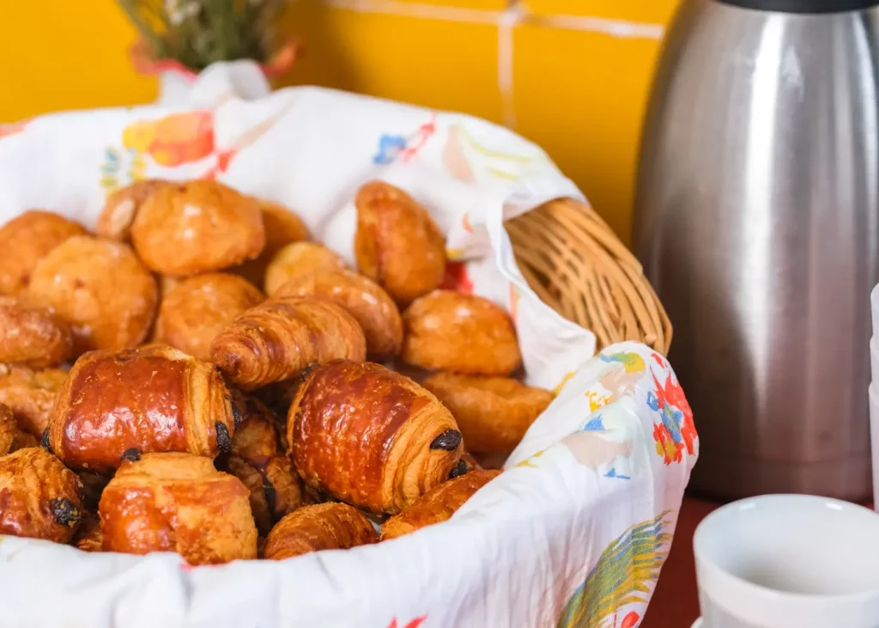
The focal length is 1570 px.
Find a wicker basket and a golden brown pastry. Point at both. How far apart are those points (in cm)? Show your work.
Wicker basket: pixel (588, 274), depth: about 69.6 cm
Golden brown pastry: pixel (140, 408), depth: about 60.0 cm
Difference across the image: about 18.9 cm
Depth difference = 69.6 - 60.0 = 9.6 cm
Distance = sqrt(difference across the image^2 + depth difference^2) = sqrt(18.9^2 + 9.6^2) = 21.2 cm
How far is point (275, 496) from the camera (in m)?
0.629
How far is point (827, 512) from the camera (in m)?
0.515
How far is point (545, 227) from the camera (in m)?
0.731
